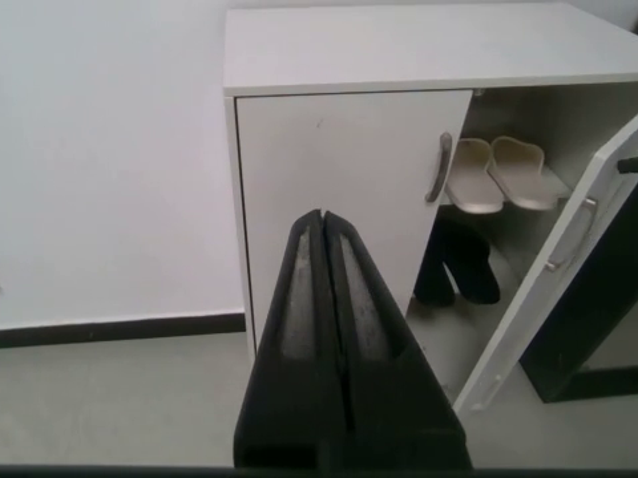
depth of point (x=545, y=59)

Roughly 54.7cm

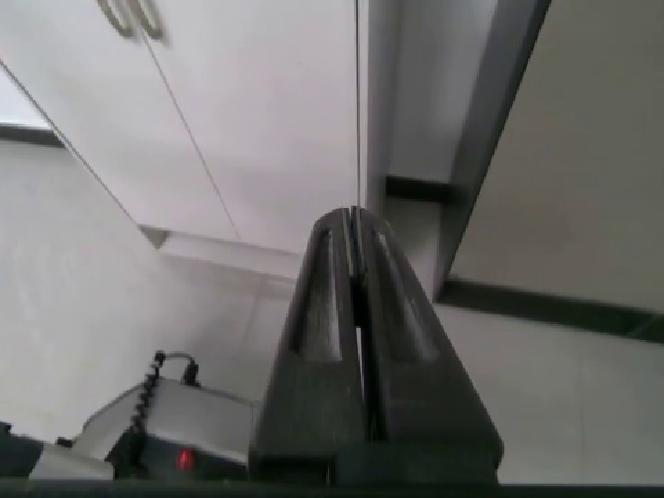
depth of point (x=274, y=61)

Roughly 56.2cm

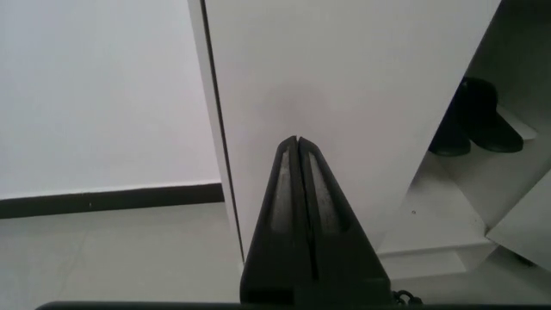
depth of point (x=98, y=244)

Roughly 75.9cm

